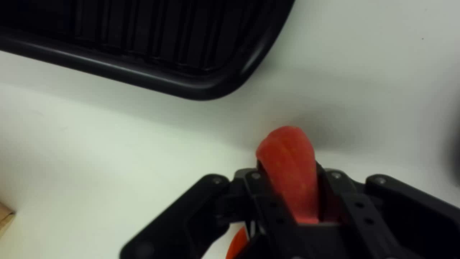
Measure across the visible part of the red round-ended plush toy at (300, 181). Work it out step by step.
Actual size ≈ 5.4 cm
Edge pixels: (273, 131), (318, 214)
Apparent size = √((318 - 273)² + (214 - 131)²) = 94 px
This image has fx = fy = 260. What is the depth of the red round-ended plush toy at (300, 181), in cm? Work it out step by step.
Distance = focal length · actual size / apparent size = 260 · 5.4 / 94 = 14.9 cm
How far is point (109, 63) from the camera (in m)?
0.153
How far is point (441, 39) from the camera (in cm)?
15.4
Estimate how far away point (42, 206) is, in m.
0.215
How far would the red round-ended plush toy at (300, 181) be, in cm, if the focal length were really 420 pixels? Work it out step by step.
Distance = focal length · actual size / apparent size = 420 · 5.4 / 94 = 24.1 cm
